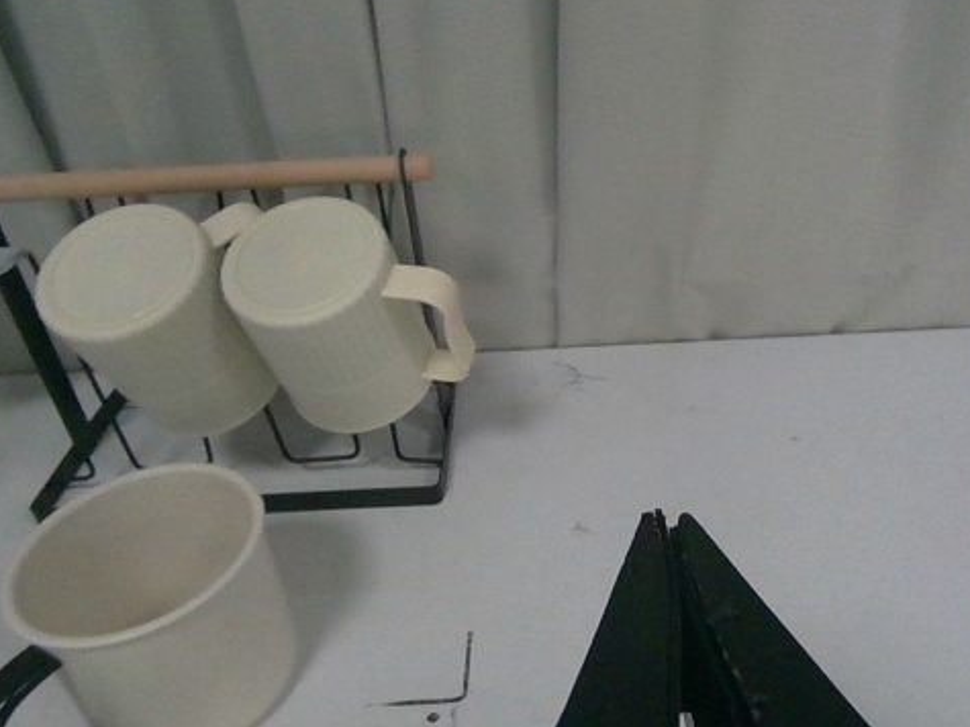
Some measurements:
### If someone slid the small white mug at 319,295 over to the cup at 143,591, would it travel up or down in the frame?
down

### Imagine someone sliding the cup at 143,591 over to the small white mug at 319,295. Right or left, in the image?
right

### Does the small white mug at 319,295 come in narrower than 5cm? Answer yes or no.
no

